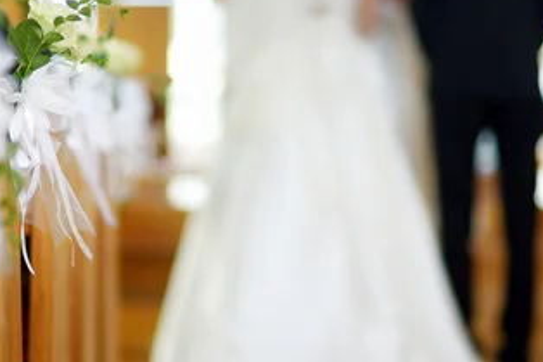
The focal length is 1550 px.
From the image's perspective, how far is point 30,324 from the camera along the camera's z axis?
2485mm

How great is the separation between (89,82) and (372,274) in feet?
4.70

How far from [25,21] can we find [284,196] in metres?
2.30

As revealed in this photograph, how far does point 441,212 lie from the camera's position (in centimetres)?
461

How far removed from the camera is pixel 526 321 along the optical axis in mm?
4540

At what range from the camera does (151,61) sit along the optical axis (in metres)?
8.31

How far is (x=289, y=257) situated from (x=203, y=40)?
5.48 metres

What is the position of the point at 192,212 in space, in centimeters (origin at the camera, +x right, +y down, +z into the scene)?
(-30, 12, 582)

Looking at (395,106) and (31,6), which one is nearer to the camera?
(31,6)

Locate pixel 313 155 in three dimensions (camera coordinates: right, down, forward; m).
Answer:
(0.12, -0.07, 4.29)

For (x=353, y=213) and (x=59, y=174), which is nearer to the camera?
(x=59, y=174)

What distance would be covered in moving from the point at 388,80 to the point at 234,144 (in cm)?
72

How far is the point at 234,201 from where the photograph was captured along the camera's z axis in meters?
4.33

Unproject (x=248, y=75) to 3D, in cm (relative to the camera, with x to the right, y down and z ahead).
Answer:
(-7, -30, 445)

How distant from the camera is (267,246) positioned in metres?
4.12

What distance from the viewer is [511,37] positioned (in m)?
4.55

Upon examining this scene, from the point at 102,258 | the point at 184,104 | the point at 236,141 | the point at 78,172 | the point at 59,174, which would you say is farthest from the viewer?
the point at 184,104

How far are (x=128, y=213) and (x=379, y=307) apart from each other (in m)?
1.82

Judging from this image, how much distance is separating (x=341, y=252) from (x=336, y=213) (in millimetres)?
126

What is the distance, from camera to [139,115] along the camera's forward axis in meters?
3.86

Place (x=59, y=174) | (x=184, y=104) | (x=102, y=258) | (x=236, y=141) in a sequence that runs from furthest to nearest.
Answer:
1. (x=184, y=104)
2. (x=236, y=141)
3. (x=102, y=258)
4. (x=59, y=174)

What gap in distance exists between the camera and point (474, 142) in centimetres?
461

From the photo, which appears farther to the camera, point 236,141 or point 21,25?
point 236,141
